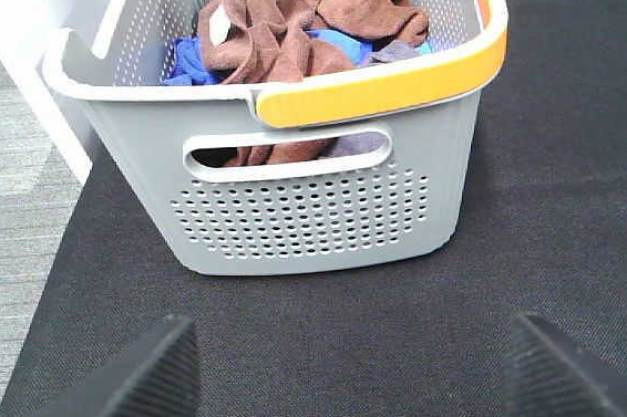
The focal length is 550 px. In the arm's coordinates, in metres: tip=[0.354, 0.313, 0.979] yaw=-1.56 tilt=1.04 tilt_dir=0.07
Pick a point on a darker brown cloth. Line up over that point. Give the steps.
Darker brown cloth: pixel (246, 43)
Spot straight below the gripper: below the image
Gap right in the image ≈ -0.090 m
Gap up in the image ≈ 0.319 m
Image right, in the arm's axes = (cos(yaw), sin(yaw)) = (cos(-1.56), sin(-1.56)) = (0.011, -1.000)
Image up, in the arm's axes = (-sin(yaw), cos(yaw)) = (1.000, 0.011)
Move = gap right × image right + gap up × image up = -0.090 × (0.011, -1.000) + 0.319 × (1.000, 0.011) = (0.318, 0.094) m
Target = tip + move = (0.354, 0.313) + (0.318, 0.094) = (0.672, 0.407) m
Distance to move = √(0.318² + 0.094²) = 0.332 m
Lined up to begin with (within 0.02 m)? 0.332 ≥ 0.02, so no
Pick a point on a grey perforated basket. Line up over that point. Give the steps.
Grey perforated basket: pixel (330, 207)
Spot straight below the gripper: below the image
Gap right in the image ≈ -0.024 m
Gap up in the image ≈ 0.176 m
Image right, in the arm's axes = (cos(yaw), sin(yaw)) = (cos(-1.56), sin(-1.56)) = (0.011, -1.000)
Image up, in the arm's axes = (-sin(yaw), cos(yaw)) = (1.000, 0.011)
Move = gap right × image right + gap up × image up = -0.024 × (0.011, -1.000) + 0.176 × (1.000, 0.011) = (0.176, 0.026) m
Target = tip + move = (0.354, 0.313) + (0.176, 0.026) = (0.530, 0.339) m
Distance to move = √(0.176² + 0.026²) = 0.178 m
Lined up to begin with (within 0.02 m)? 0.178 ≥ 0.02, so no
